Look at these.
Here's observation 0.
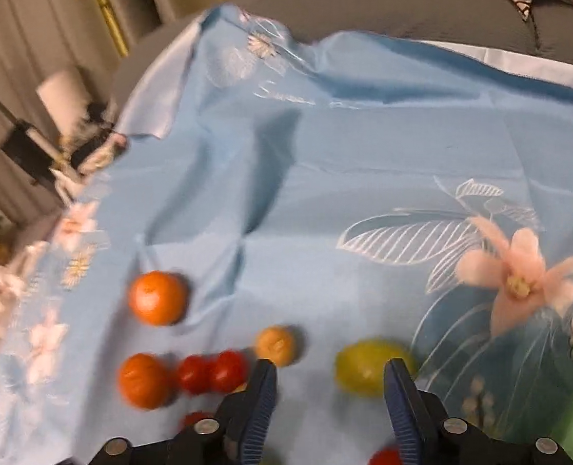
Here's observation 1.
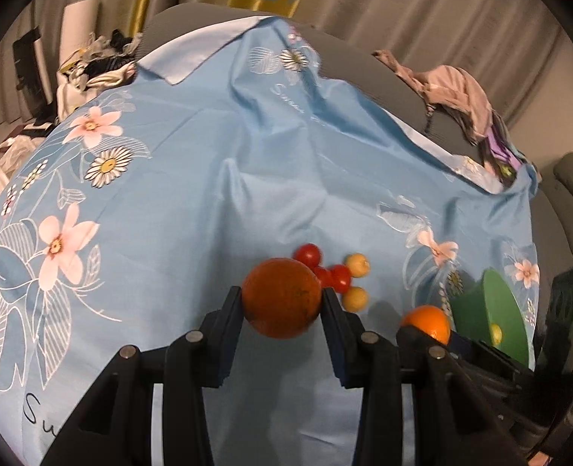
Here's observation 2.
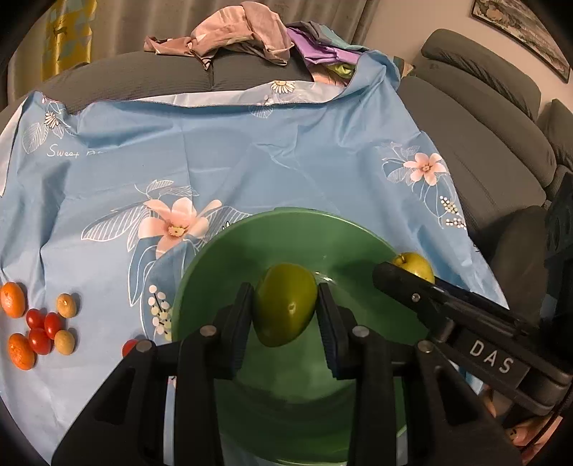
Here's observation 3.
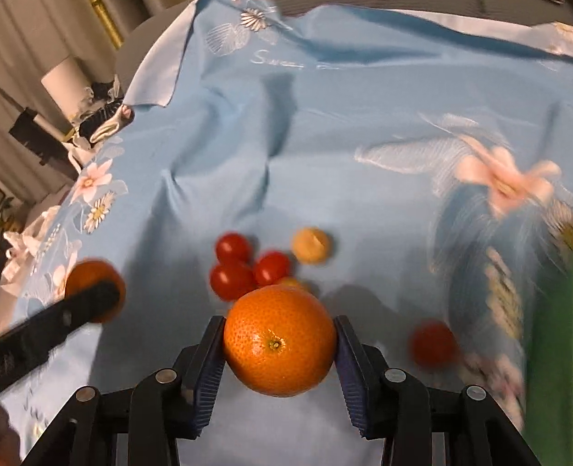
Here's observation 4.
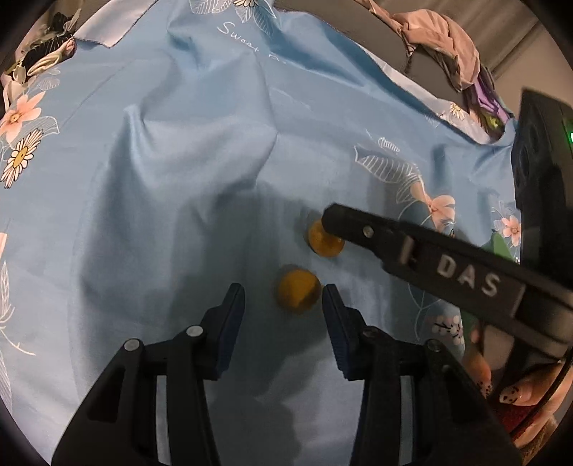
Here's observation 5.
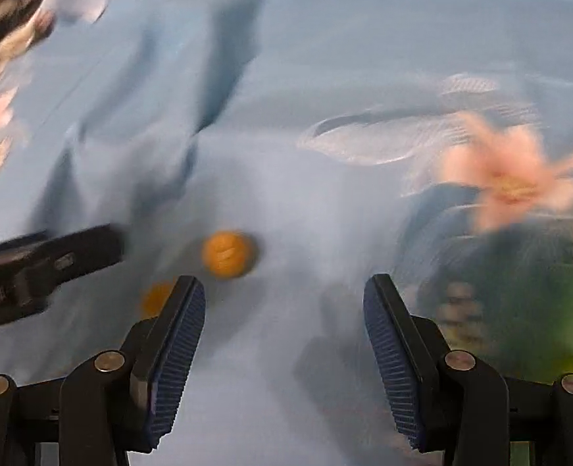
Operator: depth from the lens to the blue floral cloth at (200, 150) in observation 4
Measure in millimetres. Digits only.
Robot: 136
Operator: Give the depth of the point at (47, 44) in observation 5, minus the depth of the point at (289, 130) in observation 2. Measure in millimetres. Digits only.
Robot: 71
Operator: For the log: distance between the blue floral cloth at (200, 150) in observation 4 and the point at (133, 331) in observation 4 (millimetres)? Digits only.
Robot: 122
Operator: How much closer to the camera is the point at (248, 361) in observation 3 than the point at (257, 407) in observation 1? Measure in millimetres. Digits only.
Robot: 48
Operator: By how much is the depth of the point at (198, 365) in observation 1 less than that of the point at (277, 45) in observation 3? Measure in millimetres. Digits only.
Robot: 344
